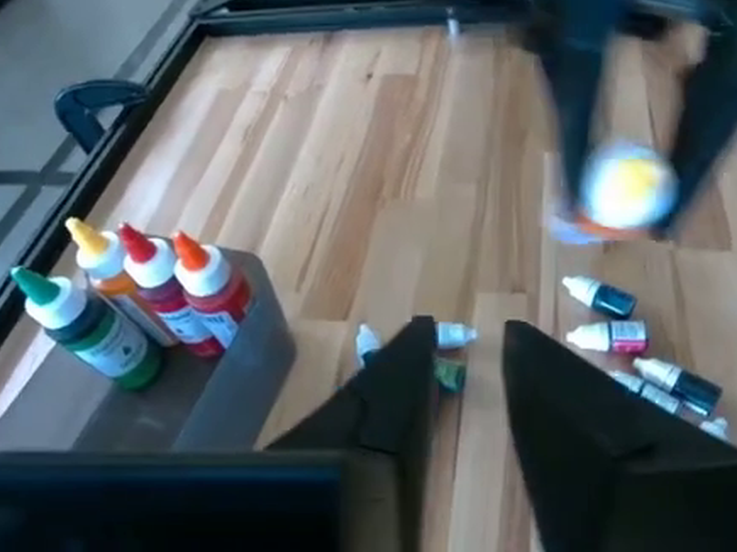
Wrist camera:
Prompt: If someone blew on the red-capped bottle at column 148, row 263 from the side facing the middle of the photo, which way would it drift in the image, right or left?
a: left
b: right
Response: a: left

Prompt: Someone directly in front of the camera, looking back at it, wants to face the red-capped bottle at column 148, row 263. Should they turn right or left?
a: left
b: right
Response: b: right

